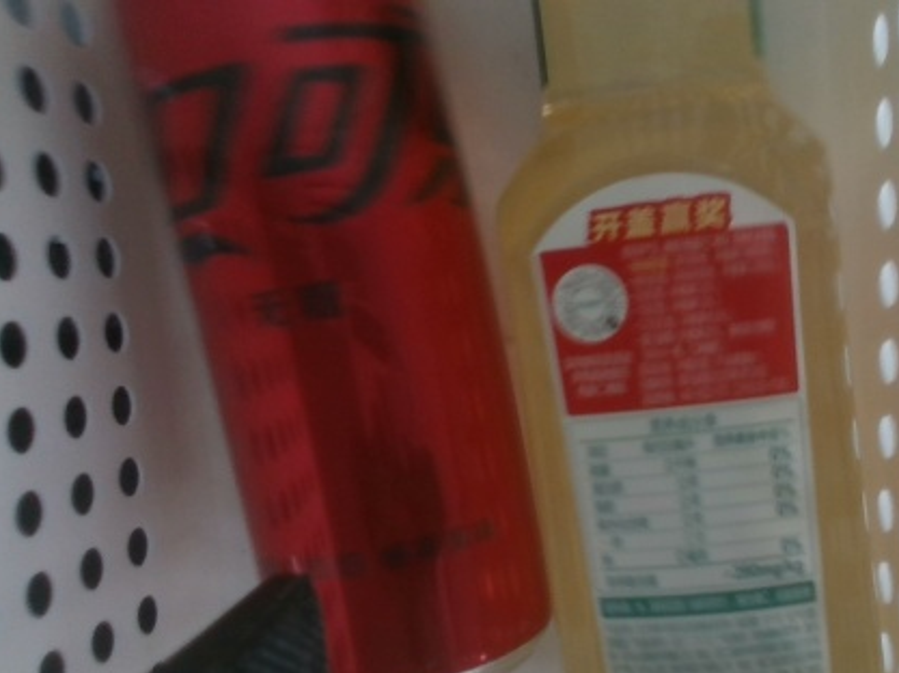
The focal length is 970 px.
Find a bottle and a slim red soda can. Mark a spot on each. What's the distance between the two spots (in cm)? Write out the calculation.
Bottle: at (671, 238), depth ≈ 16.0 cm
Slim red soda can: at (335, 268), depth ≈ 17.4 cm
Difference in the image plane ≈ 5.9 cm
Depth difference = 17.4 - 16.0 = 1.4 cm
Total distance = √(difference in the image plane² + depth difference²) = √(5.9² + 1.4²) = 6.1 cm
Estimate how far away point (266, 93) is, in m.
0.172
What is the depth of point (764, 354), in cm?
16.1
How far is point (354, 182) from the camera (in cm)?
17.4
